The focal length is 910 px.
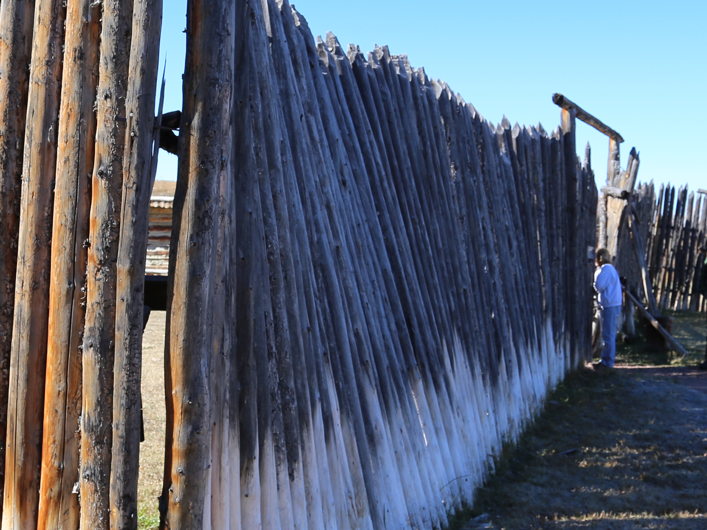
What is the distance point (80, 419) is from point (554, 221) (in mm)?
7891

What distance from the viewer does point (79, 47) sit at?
2953 millimetres

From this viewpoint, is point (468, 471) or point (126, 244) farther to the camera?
point (468, 471)

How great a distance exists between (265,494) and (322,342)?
2.63 ft

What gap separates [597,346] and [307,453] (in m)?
10.7

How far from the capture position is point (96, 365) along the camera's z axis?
2880 millimetres

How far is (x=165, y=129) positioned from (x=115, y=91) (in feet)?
1.84

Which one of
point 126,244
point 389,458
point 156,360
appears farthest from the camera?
point 156,360

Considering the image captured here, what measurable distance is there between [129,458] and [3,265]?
0.82 meters

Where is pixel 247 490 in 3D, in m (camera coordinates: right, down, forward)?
(-0.38, 0.80, 3.20)

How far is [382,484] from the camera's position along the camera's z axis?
442 cm

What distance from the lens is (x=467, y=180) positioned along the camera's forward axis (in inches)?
267

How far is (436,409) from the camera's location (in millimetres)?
5404

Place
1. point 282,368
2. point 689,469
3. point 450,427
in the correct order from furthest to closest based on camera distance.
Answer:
point 689,469 > point 450,427 > point 282,368

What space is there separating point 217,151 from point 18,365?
1.00 meters

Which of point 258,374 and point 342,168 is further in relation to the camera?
point 342,168

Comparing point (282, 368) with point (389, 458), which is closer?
point (282, 368)

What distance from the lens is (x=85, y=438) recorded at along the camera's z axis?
2.86 meters

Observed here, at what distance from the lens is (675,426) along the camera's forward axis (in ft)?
28.6

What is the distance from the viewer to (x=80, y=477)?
2886 millimetres

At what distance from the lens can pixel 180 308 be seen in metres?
2.95

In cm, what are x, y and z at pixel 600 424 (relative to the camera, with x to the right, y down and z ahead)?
(221, 145, 861)

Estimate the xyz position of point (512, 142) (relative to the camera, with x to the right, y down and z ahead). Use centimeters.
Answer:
(140, -111, 840)
